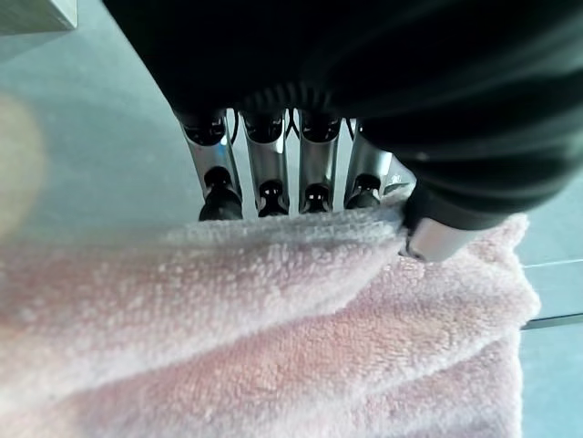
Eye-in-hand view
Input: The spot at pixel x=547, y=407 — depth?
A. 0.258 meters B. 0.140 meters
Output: A
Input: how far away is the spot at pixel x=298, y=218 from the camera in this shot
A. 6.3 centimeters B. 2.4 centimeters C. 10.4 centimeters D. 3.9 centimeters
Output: C
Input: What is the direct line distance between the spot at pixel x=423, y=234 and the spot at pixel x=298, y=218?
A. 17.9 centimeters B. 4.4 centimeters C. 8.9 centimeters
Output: B
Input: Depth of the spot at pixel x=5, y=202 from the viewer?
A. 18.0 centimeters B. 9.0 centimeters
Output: A
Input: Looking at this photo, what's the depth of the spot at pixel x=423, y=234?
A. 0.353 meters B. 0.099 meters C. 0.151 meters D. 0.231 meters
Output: B
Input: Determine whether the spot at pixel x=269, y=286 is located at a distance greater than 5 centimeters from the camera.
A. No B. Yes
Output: B
